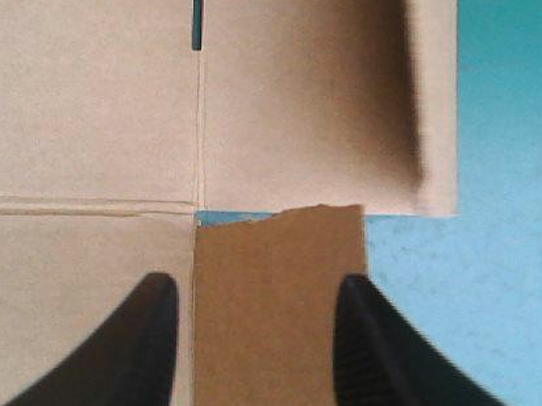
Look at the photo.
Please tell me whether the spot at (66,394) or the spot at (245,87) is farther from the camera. The spot at (245,87).
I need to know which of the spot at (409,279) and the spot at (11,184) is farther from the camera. Probably the spot at (409,279).
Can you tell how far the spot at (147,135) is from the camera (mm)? About 235 mm from the camera.
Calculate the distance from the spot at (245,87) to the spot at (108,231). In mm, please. That's roughly 74 mm.
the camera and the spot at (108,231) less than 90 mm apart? No
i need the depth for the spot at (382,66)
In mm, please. Approximately 261 mm.
